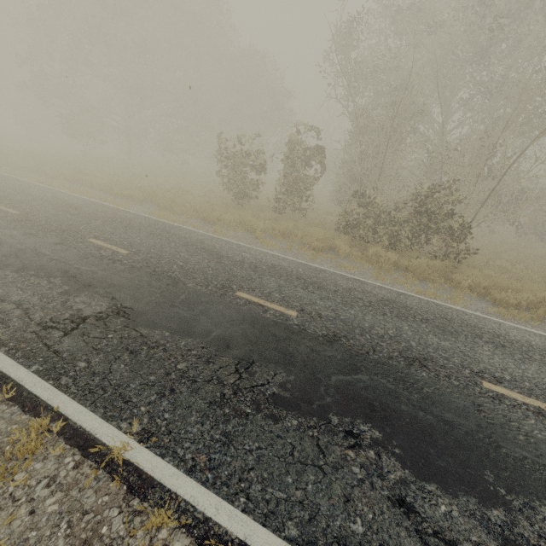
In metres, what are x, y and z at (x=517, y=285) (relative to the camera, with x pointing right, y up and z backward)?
(8.48, -0.43, -9.47)

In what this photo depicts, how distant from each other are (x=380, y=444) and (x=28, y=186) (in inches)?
679

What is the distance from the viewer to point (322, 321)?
579 centimetres

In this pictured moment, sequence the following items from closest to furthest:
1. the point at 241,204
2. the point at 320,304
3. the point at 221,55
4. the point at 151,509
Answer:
the point at 151,509 → the point at 320,304 → the point at 241,204 → the point at 221,55

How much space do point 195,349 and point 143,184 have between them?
51.5ft

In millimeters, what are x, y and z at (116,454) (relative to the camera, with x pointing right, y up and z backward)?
(-1688, -1955, -2943)

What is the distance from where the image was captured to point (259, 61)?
29.1 metres

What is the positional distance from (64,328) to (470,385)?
271 inches

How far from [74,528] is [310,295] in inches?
215

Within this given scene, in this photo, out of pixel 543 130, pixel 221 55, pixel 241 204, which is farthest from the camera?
pixel 221 55

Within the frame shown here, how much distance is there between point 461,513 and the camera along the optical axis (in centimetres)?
287

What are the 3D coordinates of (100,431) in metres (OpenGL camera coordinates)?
(-1.98, -1.82, -3.13)

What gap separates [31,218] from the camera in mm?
8773

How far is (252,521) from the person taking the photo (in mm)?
2580

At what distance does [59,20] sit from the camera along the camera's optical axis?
898 inches

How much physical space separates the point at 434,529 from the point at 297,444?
4.96 ft

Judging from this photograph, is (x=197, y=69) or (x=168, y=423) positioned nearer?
(x=168, y=423)

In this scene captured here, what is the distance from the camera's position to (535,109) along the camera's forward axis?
1220 cm

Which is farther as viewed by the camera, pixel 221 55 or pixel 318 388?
pixel 221 55

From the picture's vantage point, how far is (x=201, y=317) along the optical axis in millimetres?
5270

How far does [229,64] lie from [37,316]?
107 feet

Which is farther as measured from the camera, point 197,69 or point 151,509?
point 197,69

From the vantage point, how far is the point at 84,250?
7227 mm
